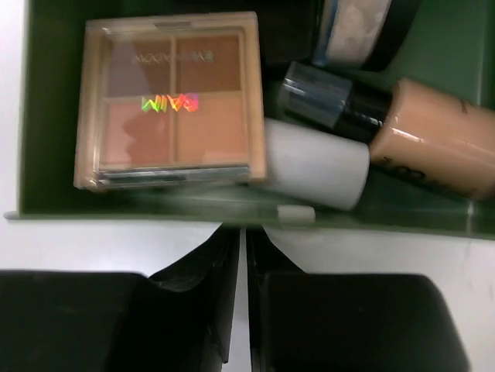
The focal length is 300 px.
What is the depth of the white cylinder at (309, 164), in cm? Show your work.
Real span ~ 4.0 cm
Endpoints: (267, 154), (366, 179)
Span in the image = sqrt((366 - 267)**2 + (179 - 154)**2) = 102 px
Distance from the camera = focal length * real span / span in the image = 300 * 4.0 / 102 = 11.8 cm
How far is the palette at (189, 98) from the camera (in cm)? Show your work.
Real span ~ 6.9 cm
Endpoints: (80, 105), (262, 95)
Span in the image = sqrt((262 - 80)**2 + (105 - 95)**2) = 182 px
Distance from the camera = focal length * real span / span in the image = 300 * 6.9 / 182 = 11.4 cm
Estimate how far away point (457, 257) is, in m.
0.14
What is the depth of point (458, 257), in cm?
14.2
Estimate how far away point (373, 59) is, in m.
0.12
